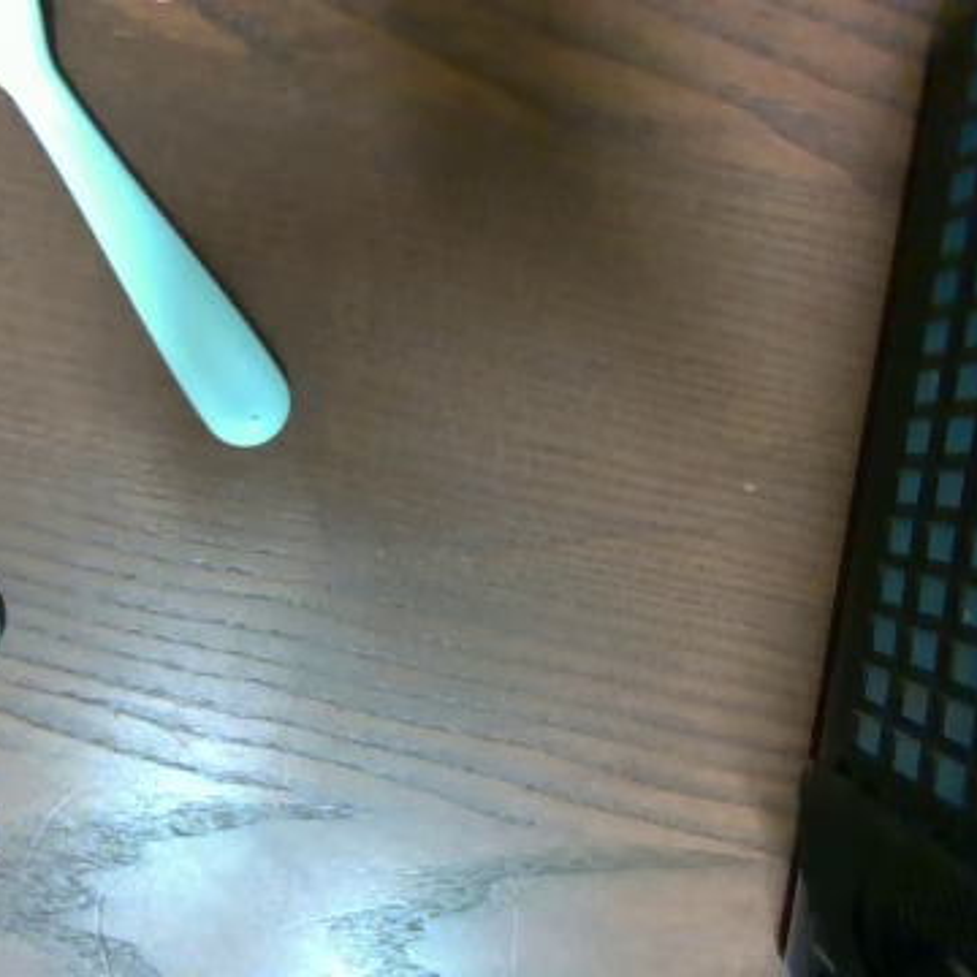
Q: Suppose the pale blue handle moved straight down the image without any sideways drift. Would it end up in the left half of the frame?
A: yes
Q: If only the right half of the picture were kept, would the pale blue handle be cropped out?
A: yes
